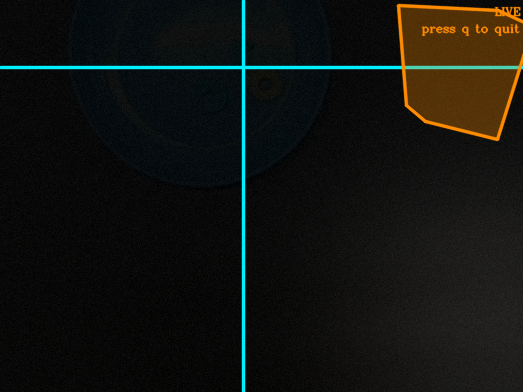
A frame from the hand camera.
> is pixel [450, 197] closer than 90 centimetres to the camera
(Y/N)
Y
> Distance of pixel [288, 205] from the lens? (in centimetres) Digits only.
57.1
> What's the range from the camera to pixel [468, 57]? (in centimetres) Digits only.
55.1
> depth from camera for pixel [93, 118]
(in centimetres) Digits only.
55.1
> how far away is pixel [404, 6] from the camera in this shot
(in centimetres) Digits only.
54.9
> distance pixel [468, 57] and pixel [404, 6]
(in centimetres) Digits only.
6.4
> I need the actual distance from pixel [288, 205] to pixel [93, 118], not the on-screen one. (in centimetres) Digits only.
16.4
